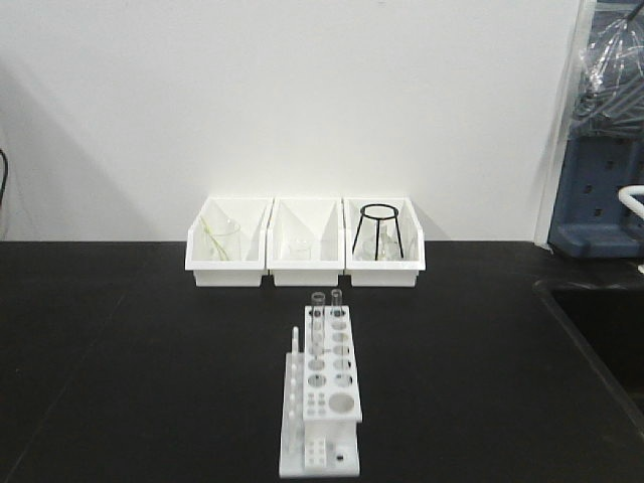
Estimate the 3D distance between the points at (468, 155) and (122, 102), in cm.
77.4
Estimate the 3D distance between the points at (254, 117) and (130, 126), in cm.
27.9
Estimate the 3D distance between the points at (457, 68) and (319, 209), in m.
0.427
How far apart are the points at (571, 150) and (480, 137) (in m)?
0.196
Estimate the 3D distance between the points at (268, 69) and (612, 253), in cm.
84.6
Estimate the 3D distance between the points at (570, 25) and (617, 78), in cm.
14.4
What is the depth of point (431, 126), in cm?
109.2
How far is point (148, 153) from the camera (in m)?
1.124
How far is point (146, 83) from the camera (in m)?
1.063
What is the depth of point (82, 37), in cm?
102.2
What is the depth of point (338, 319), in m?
0.747
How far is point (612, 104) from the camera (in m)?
0.987
